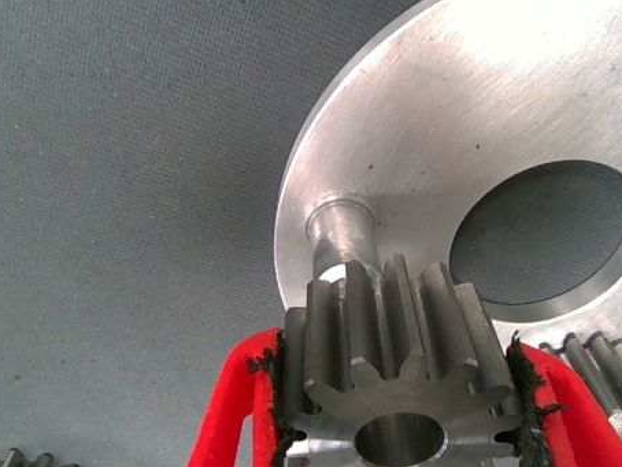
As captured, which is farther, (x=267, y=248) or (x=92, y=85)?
(x=267, y=248)

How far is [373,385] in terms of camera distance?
7.8 centimetres

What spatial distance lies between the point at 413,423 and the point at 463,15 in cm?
7.7

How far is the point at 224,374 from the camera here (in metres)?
0.084

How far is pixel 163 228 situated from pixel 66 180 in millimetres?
24

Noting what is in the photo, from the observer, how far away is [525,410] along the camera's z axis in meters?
0.080

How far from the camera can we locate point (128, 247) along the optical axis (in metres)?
0.138

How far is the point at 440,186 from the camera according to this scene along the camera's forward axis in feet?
0.406

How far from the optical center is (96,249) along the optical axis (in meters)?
0.138

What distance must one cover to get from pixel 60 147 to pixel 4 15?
0.028 metres

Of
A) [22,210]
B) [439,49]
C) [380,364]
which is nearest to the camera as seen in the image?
[380,364]

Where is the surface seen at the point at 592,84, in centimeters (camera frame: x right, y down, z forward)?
(6.0, -3.2, 11.0)

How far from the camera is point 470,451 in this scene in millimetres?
87

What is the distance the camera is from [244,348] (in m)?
0.088

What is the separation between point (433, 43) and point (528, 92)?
0.024 metres

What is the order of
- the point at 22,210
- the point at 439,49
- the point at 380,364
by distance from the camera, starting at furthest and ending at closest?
the point at 22,210
the point at 439,49
the point at 380,364

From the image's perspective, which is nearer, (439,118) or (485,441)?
(485,441)

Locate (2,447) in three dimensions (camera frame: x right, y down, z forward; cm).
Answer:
(-9.9, 6.9, 17.8)

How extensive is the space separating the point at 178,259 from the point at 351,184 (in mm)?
50

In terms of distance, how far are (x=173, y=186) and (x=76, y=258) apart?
3.3 centimetres

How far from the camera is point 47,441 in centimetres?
17.7

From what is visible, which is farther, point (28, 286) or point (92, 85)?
point (28, 286)

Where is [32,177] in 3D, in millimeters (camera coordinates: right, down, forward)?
(-64, -13, 126)
